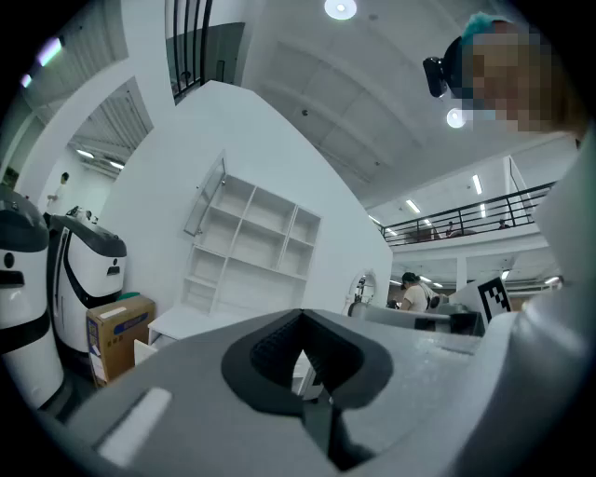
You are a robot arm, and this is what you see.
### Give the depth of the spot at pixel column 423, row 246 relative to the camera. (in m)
3.10 m

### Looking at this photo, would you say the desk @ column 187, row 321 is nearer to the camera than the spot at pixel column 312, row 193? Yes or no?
Yes

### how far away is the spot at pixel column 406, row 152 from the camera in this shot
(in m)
3.74 m

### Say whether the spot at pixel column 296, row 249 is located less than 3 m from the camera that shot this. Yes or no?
Yes

